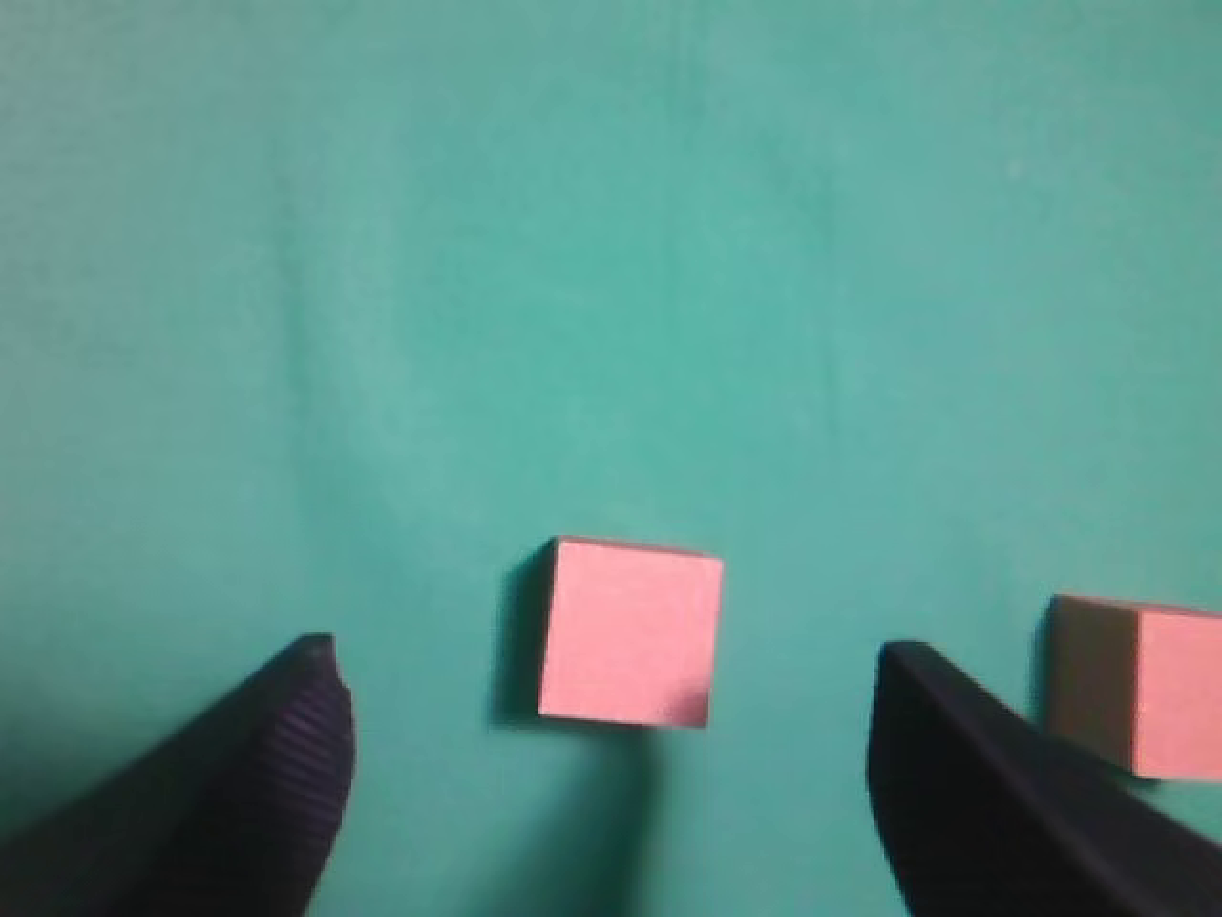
Input: Would the cube at (631, 633) go between two walls 6cm apart?
Output: Yes.
